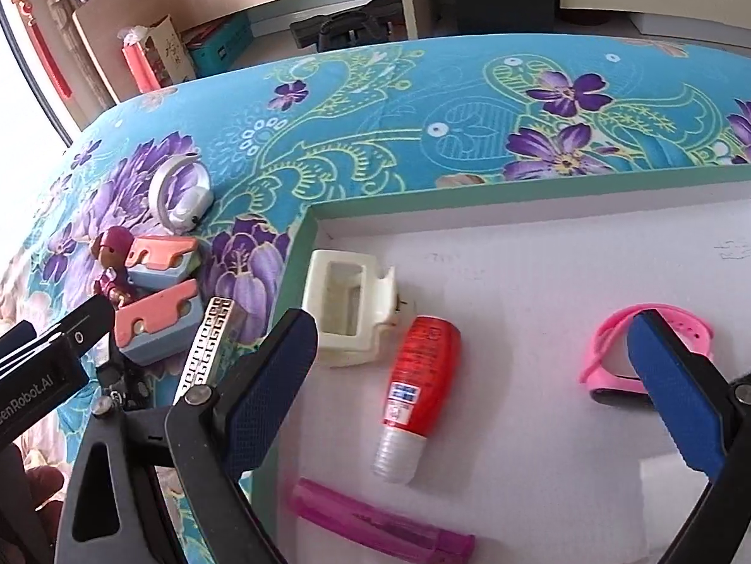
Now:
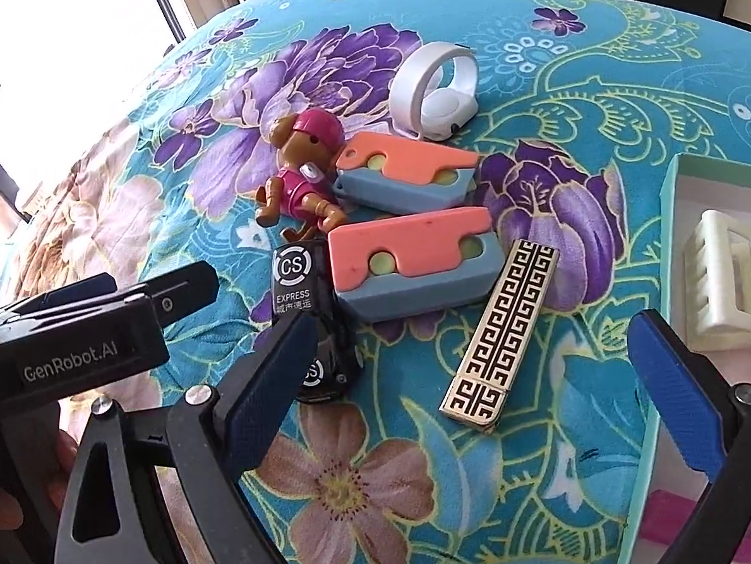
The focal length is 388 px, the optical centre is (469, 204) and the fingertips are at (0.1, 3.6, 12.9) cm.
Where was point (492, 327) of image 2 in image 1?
[194, 360]
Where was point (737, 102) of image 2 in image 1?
[435, 121]
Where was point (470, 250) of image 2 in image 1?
[185, 310]
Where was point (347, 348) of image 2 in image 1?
[132, 384]
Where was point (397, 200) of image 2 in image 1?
[155, 282]
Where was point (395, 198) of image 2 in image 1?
[155, 281]
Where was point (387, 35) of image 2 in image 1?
[174, 142]
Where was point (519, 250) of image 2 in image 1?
[212, 305]
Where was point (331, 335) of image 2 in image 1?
[123, 377]
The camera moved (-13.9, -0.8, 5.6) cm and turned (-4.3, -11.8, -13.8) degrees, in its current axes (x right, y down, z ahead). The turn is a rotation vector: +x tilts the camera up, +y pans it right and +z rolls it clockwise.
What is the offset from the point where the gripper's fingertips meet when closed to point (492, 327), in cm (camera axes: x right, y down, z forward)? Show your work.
Match in image 1: (194, 360)
Lens distortion: too large to triangulate
Estimated depth ≈ 14.1 cm
Right of the camera ≈ 0.9 cm
Down from the camera ≈ 4.7 cm
From the fingertips = (right, down, depth) - fingertips = (0.9, 4.7, 14.1) - (0.1, 3.6, 12.9) = (0.8, 1.1, 1.2) cm
Between the fingers? maybe
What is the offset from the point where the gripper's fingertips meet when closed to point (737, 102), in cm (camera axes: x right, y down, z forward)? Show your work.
Match in image 1: (435, 121)
Lens distortion: too large to triangulate
Estimated depth ≈ 21.9 cm
Right of the camera ≈ 18.9 cm
Down from the camera ≈ -7.2 cm
From the fingertips = (right, down, depth) - fingertips = (18.9, -7.2, 21.9) - (0.1, 3.6, 12.9) = (18.8, -10.8, 9.0) cm
Between the fingers? no
